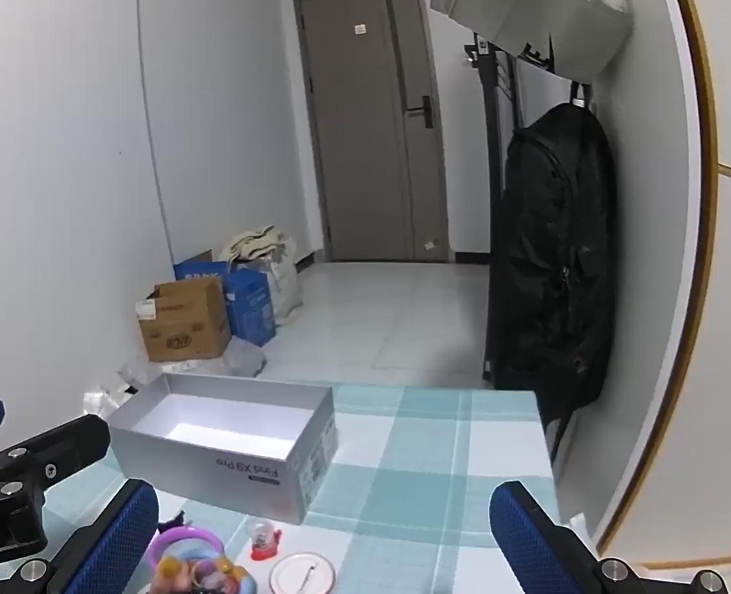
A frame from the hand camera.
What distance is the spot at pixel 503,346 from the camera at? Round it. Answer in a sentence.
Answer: I'd estimate 22 in.
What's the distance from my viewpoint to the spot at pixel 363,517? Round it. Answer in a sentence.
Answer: I'd estimate 10 in.
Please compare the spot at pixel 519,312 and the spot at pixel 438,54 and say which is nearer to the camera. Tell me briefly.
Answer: Looks like the spot at pixel 519,312.
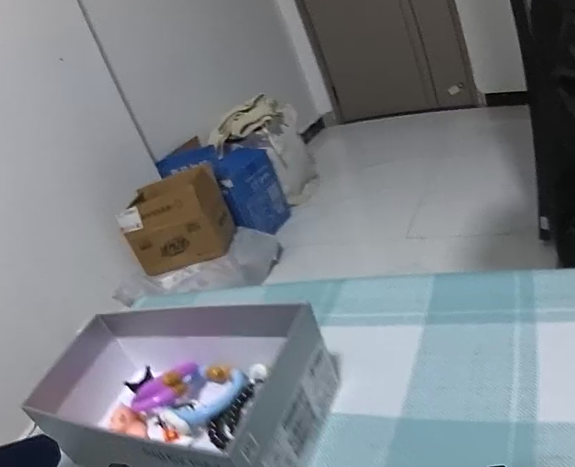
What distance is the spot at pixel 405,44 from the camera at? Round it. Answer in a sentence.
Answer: I'd estimate 86 in.
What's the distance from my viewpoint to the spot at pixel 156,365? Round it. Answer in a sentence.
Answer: I'd estimate 12 in.
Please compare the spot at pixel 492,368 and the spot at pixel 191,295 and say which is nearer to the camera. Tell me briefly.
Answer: Looks like the spot at pixel 492,368.
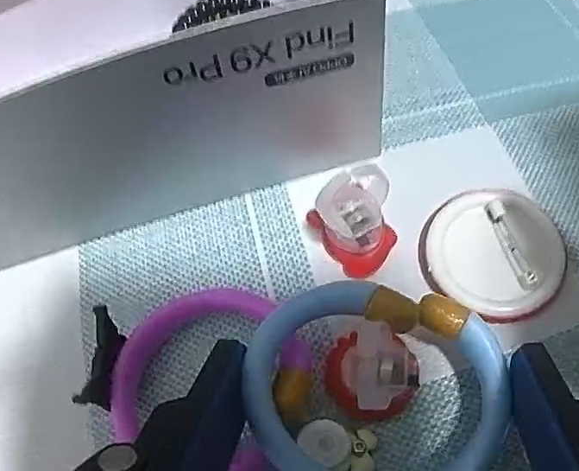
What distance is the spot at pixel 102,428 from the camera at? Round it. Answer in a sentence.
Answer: I'd estimate 5 in.
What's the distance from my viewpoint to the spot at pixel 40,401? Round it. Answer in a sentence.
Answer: I'd estimate 5 in.
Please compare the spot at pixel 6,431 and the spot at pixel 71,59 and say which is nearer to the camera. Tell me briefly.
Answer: Looks like the spot at pixel 6,431.
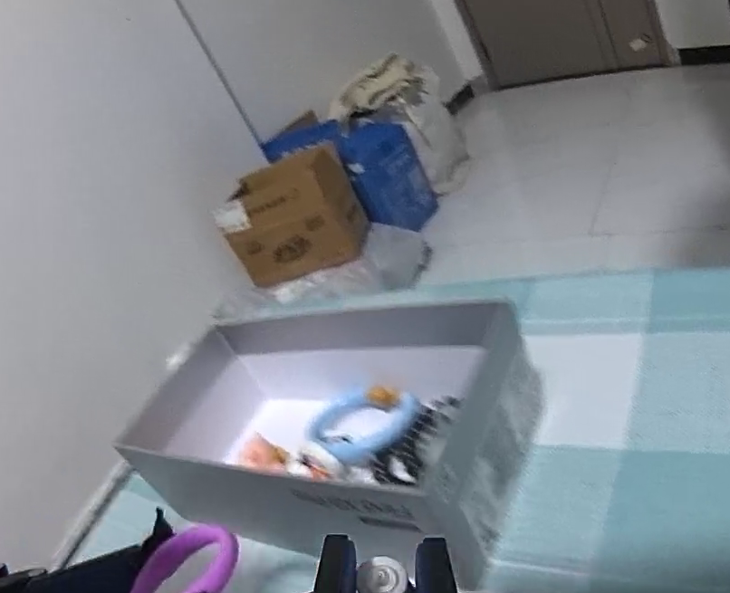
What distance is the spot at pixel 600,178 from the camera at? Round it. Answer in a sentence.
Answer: I'd estimate 53 in.
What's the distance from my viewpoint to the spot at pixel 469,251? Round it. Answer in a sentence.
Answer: I'd estimate 51 in.
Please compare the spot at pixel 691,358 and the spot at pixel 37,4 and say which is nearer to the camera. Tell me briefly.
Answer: Looks like the spot at pixel 691,358.
